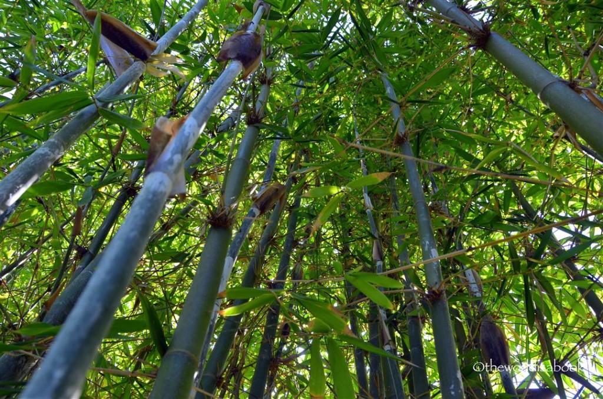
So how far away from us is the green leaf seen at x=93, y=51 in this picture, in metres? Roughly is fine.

1.32 metres.

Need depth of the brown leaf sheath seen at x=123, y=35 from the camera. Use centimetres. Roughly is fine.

139 centimetres.

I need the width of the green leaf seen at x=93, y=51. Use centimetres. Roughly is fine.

2 centimetres.

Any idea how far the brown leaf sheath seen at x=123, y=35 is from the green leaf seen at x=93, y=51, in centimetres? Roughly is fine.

9 centimetres.

